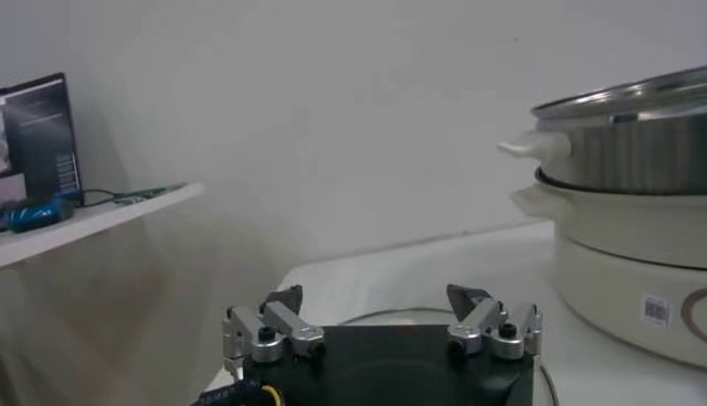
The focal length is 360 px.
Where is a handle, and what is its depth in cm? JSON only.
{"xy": [541, 146], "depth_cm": 32.6}
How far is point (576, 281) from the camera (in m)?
0.357
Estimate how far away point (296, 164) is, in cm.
70.2
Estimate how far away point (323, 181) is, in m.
0.703
